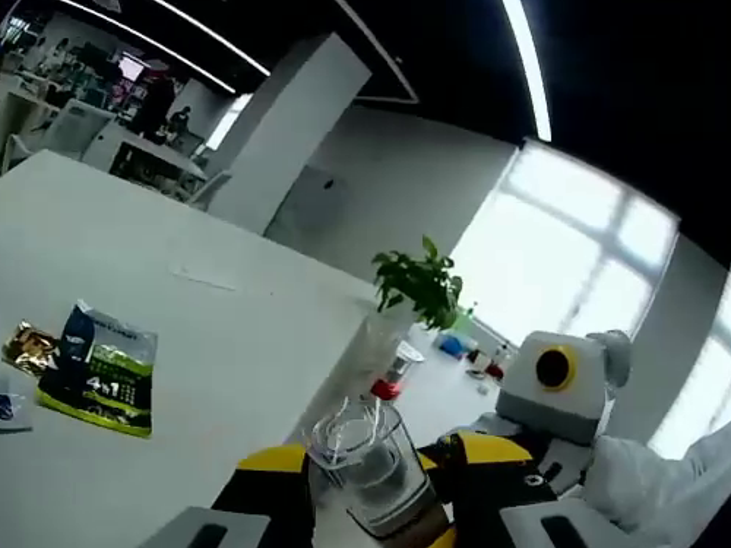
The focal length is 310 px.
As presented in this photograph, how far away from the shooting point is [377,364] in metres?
0.242

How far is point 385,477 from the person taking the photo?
3.20 inches

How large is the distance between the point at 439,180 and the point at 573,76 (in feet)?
5.591

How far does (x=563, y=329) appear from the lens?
2117mm

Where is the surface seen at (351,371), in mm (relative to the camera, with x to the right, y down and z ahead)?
(-11, 72, 221)

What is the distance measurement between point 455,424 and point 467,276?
217.2 cm

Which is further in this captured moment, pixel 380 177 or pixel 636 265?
pixel 380 177

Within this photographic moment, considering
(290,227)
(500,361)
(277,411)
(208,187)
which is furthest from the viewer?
(290,227)

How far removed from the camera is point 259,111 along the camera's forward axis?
268.5cm

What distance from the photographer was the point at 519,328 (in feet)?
7.588

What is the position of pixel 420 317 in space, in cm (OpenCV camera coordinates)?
(21.2, 16.9, 118.2)

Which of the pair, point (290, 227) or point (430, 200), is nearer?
point (430, 200)

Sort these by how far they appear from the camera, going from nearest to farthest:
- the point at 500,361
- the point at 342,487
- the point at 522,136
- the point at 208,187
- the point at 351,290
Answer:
the point at 342,487, the point at 351,290, the point at 500,361, the point at 208,187, the point at 522,136

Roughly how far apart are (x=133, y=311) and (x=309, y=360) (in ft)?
1.016

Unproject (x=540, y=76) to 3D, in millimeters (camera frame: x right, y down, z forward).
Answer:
(1158, -1386, 1564)

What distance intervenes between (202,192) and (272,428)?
183.3 cm

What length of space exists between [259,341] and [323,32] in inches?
137.28

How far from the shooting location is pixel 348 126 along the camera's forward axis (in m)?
3.847

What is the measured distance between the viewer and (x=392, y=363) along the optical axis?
26.2 cm

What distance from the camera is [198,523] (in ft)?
0.155

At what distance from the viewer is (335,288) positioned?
1.208m

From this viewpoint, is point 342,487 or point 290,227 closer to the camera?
point 342,487

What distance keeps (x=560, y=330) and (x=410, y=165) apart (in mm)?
2235
